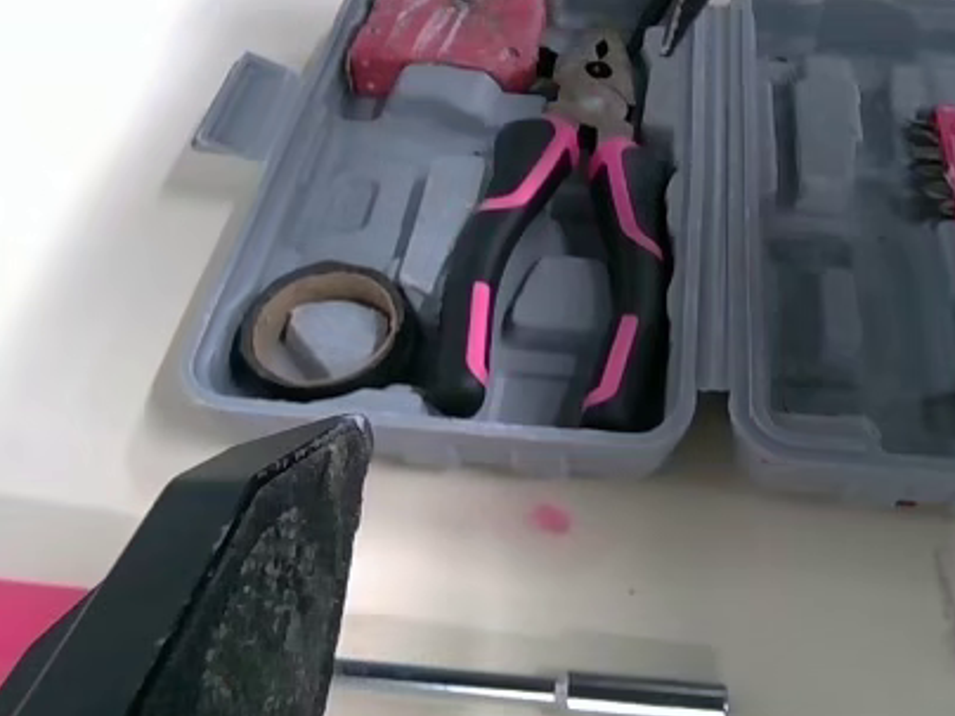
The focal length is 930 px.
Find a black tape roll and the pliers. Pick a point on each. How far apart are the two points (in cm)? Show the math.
Black tape roll: pixel (327, 280), depth ≈ 23.4 cm
Pliers: pixel (589, 114), depth ≈ 27.5 cm
Gap across the image ≈ 8.4 cm
Depth gap = 27.5 − 23.4 = 4.1 cm
Straight-line distance = √(gap across the image² + depth gap²) = √(8.4² + 4.1²) = 9.3 cm
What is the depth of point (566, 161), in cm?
26.2
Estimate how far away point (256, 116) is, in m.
0.266
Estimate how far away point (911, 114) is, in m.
0.287
